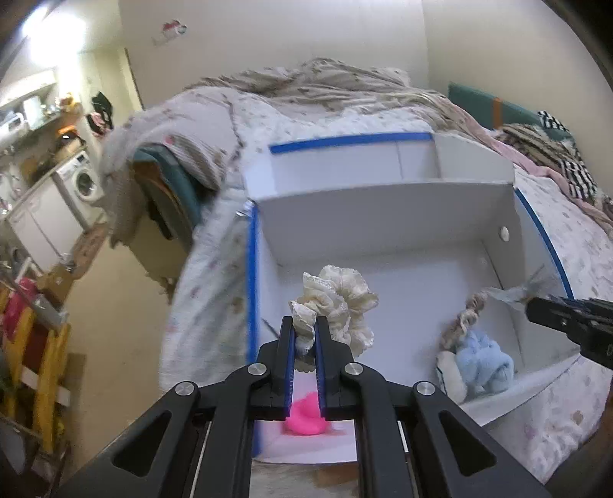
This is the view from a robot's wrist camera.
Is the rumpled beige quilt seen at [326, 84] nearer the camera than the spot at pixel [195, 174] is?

No.

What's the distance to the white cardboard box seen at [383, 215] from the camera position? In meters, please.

It's roughly 0.254 meters from the lens.

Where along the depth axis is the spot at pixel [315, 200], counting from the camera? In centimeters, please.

23.1 centimeters or so.

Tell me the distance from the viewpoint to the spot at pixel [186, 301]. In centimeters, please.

Somewhere near 33.6 centimeters.

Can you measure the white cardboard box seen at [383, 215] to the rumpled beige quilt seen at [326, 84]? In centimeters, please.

approx 127.1 centimeters

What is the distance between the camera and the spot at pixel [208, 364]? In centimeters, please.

Depth: 27.1 centimeters.

